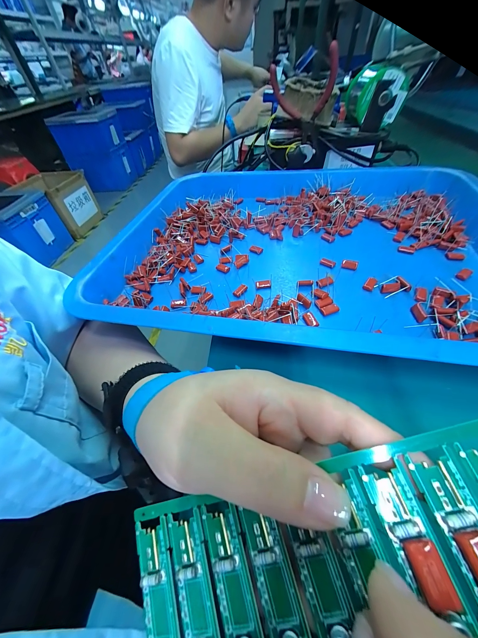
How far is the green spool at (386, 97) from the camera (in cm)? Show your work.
Opposite edges: (377, 63), (377, 131)
True size ≈ 11.1 cm
Apparent size = 131 − 63 = 68 px
Focal length ≈ 230 px
Depth = focal length × true size / apparent size = 230 × 11.1 / 68 = 37.5 cm
